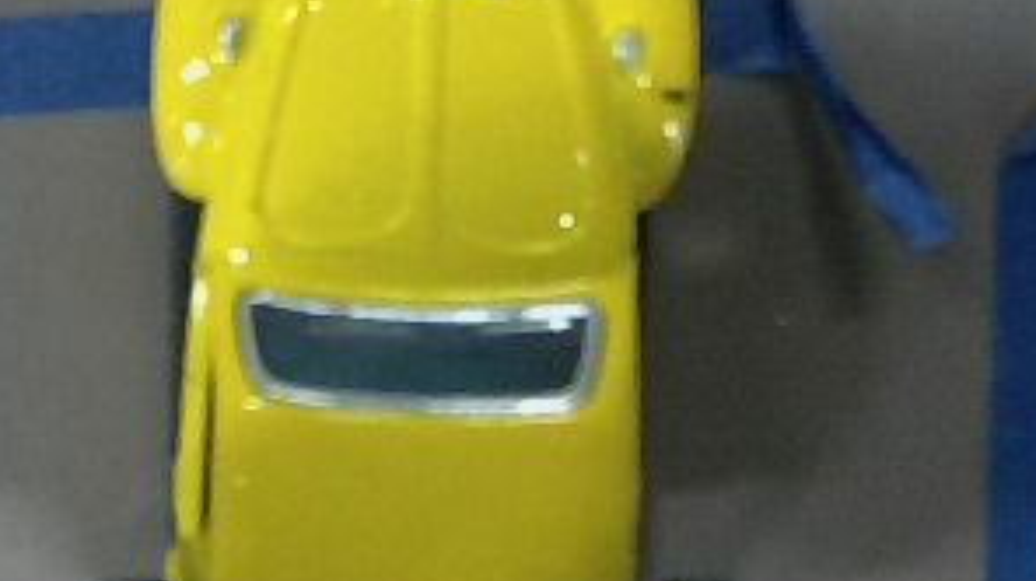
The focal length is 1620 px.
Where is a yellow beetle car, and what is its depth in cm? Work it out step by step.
Position in the image: (425, 64)
Opposite edges: (182, 372), (633, 395)
Apparent size = sqrt((633 - 182)**2 + (395 - 372)**2) = 452 px
True size ~ 3.9 cm
Distance = focal length * true size / apparent size = 1620 * 3.9 / 452 = 14.0 cm
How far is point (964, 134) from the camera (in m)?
0.163
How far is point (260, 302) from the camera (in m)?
0.137
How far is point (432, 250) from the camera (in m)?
0.137
